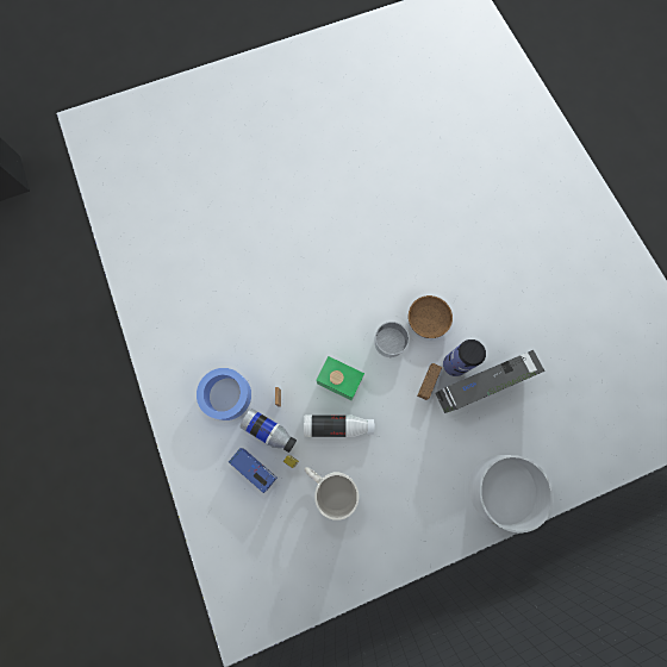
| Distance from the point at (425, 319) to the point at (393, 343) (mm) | 91 |
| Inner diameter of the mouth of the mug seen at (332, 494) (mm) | 74 |
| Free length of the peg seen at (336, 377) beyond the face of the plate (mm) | 6 |
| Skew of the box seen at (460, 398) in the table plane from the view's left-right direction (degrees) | 23 |
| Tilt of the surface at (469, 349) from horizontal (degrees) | 1 |
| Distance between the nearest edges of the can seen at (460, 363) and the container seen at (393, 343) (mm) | 86 |
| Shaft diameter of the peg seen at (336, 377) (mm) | 28 |
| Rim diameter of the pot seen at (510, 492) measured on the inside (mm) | 132 |
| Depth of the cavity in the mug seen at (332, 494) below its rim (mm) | 86 |
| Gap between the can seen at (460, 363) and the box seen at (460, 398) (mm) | 13 |
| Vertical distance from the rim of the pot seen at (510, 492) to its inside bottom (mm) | 64 |
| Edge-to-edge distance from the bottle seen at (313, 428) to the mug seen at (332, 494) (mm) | 62 |
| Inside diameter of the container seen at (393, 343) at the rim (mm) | 68 |
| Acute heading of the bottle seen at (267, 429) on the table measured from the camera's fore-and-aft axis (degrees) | 60 |
